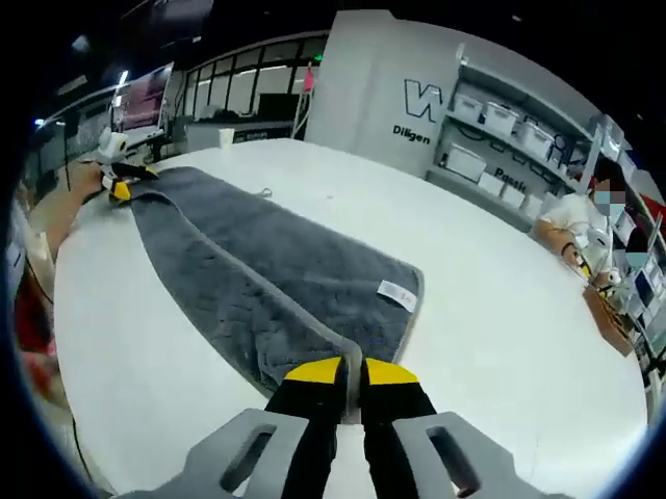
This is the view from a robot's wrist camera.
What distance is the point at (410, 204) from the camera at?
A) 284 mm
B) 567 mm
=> B
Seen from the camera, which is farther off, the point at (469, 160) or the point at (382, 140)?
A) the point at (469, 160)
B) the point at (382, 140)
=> B
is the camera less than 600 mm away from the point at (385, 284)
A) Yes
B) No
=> A
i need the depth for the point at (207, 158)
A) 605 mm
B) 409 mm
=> A
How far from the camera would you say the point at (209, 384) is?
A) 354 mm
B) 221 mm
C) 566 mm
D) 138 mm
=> D
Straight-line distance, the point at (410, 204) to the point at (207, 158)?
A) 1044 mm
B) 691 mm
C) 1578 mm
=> B
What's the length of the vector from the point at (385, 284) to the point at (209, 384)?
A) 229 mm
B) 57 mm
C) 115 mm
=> A
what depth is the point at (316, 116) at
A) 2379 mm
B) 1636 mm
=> A
